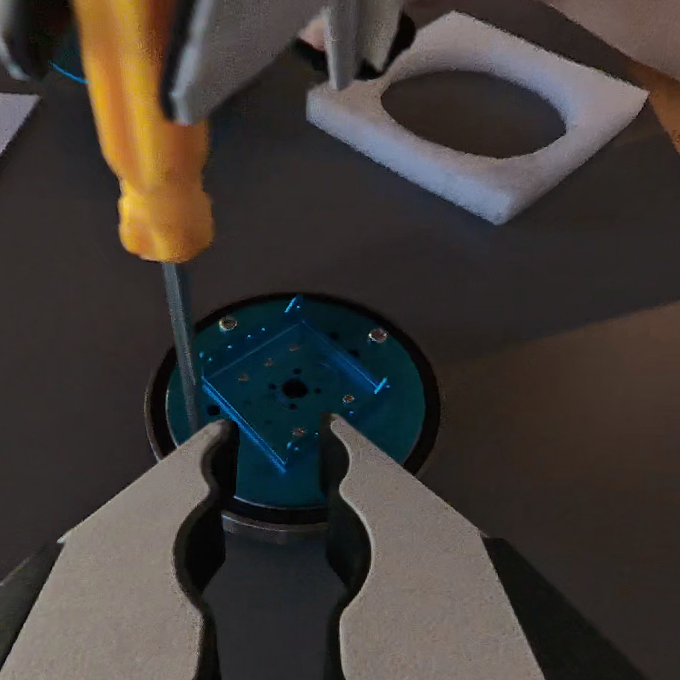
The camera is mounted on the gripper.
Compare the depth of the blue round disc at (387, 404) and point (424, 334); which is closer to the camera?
the blue round disc at (387, 404)

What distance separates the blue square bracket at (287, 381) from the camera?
0.191 metres

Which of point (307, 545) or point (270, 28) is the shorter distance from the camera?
point (270, 28)

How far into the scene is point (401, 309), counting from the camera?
0.246 metres

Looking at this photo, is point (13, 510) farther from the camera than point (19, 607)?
yes

